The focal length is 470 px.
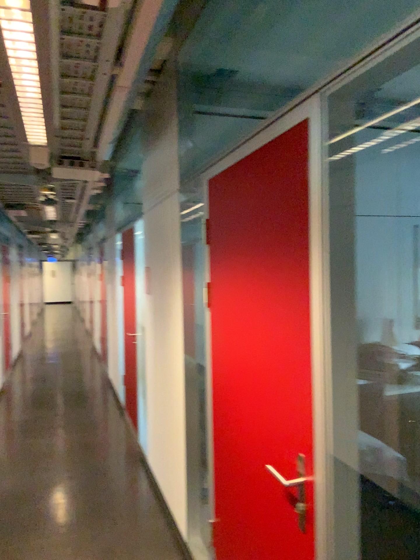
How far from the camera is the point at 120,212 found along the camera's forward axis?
439 cm

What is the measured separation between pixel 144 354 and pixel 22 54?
2.32 m

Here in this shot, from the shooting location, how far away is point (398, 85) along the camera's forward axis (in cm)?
335

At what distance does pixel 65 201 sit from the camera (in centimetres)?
377

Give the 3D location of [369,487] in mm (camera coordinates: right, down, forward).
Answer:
(1029, 1371, 2988)

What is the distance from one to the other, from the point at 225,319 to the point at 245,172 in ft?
1.99

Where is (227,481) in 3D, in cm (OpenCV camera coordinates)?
(8, 88, 197)

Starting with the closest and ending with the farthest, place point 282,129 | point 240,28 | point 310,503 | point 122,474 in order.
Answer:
1. point 310,503
2. point 282,129
3. point 240,28
4. point 122,474

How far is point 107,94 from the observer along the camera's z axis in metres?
1.81

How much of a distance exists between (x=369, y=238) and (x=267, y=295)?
3256 mm

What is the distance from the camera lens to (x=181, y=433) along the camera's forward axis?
274 centimetres

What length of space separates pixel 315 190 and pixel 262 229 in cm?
33

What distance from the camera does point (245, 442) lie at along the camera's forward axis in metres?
1.75

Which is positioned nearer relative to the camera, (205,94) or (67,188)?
(205,94)

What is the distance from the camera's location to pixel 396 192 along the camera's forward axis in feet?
14.9

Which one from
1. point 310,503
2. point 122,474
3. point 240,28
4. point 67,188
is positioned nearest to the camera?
point 310,503

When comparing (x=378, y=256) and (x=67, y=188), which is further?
(x=378, y=256)

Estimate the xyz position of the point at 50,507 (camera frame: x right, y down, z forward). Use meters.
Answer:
(-1.11, 1.63, 3.26)

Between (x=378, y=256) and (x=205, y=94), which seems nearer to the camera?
(x=205, y=94)

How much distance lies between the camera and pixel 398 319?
14.8 ft

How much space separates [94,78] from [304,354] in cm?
114

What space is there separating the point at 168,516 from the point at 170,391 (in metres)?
0.89

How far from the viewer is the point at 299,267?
4.37 feet
